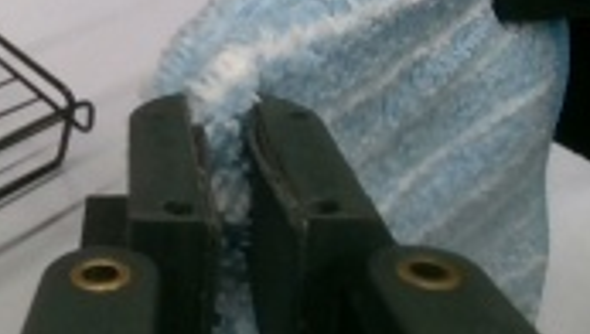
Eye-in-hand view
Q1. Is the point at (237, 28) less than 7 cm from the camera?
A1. no

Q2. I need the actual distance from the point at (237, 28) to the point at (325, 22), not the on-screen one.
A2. 2.1 cm

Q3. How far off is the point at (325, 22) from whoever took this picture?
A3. 13.5 cm

